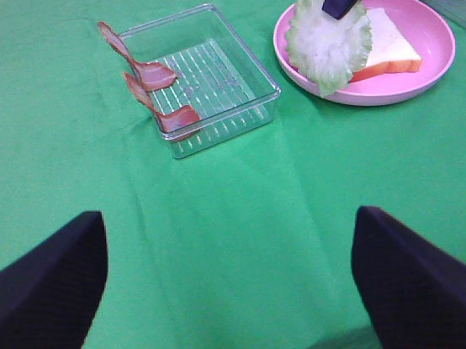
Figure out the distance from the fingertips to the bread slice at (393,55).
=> 429mm
